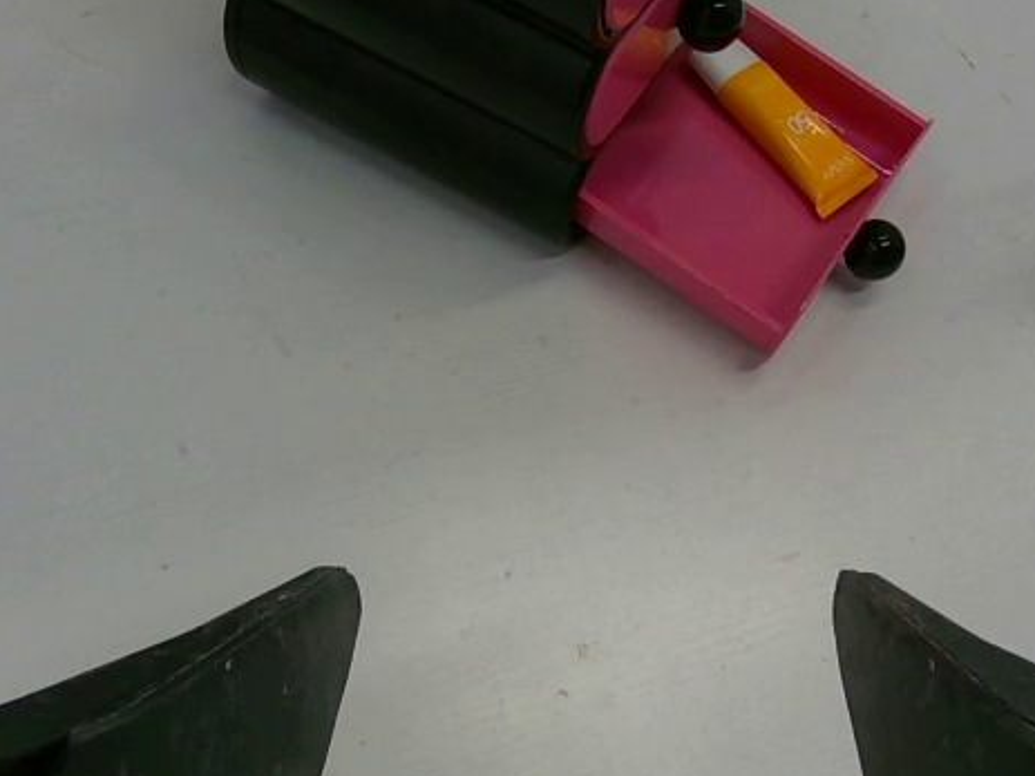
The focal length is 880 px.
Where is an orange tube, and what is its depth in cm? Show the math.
Pixel: (792, 135)
Opposite edges: (758, 141), (802, 103)
Apparent span = √((802 − 758)² + (141 − 103)²) = 58 px
Actual span ≈ 3.0 cm
Distance from the camera = focal length × actual span / apparent span = 880 × 3.0 / 58 = 45.5 cm
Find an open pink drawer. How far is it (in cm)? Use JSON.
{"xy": [696, 204], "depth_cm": 45.9}
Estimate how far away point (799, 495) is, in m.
0.41
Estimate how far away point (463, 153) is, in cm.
40.3
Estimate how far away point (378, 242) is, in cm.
43.1
